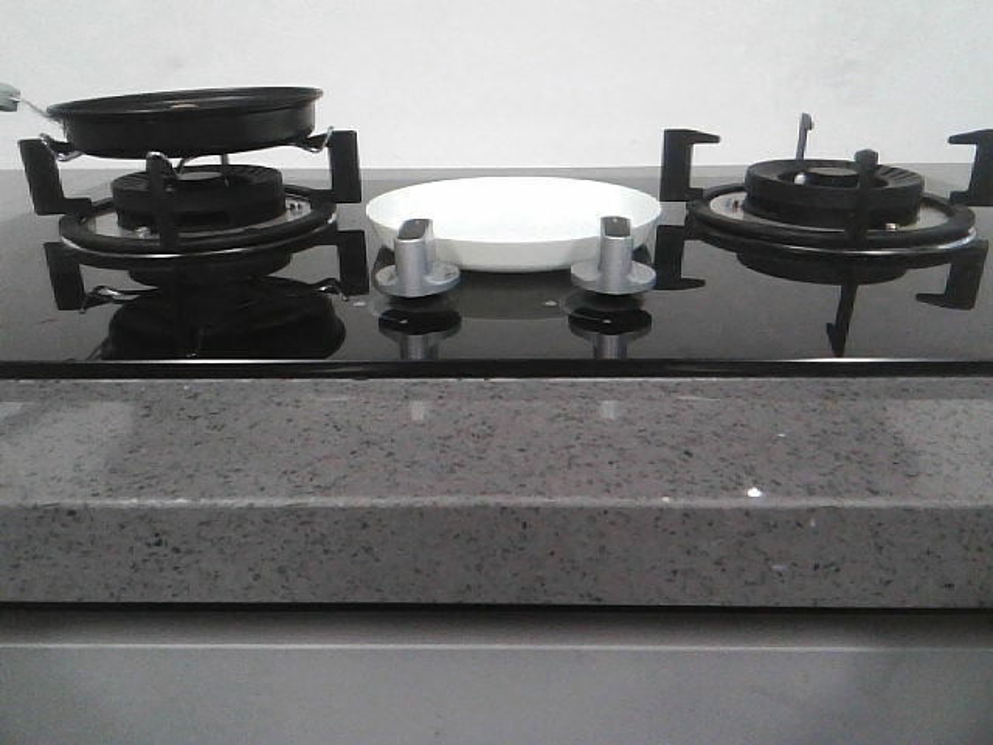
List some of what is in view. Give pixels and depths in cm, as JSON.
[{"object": "white round plate", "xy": [511, 224], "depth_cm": 27.1}, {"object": "black frying pan", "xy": [269, 120], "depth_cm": 46.1}, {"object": "black glass gas cooktop", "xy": [605, 314], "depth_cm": 35.6}, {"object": "chrome wire pan stand", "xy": [61, 148], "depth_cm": 50.3}]
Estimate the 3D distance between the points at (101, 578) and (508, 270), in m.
0.242
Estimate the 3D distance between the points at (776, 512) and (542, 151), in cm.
61.0
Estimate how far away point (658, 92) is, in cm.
75.6
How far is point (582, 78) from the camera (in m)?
0.752
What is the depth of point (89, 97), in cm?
76.9
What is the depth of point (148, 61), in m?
0.758
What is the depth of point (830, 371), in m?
0.312
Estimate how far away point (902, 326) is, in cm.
83.7
